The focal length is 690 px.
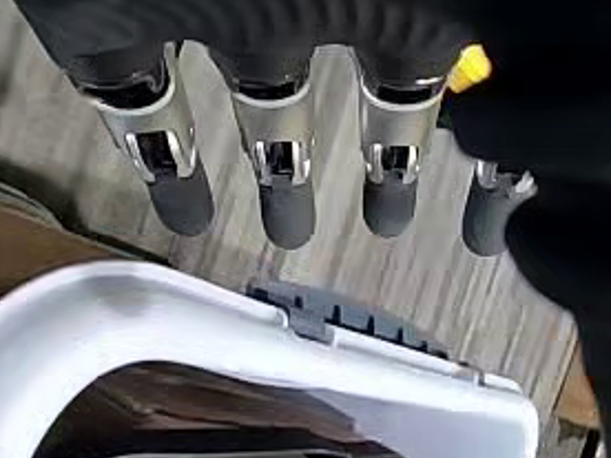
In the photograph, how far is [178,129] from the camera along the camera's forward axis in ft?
0.493

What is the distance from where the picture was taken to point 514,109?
63mm

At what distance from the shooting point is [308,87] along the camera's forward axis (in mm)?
159

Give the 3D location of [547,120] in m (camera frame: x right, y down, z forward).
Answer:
(0.020, -0.009, 0.060)

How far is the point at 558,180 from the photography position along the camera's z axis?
6.3cm

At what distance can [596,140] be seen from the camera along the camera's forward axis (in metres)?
0.056

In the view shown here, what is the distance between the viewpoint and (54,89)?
25.62 inches

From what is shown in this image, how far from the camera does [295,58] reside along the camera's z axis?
138 millimetres

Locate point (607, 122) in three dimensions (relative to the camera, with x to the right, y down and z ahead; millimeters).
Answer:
(23, -8, 55)

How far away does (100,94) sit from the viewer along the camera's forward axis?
0.130 m

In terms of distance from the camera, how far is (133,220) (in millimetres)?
713
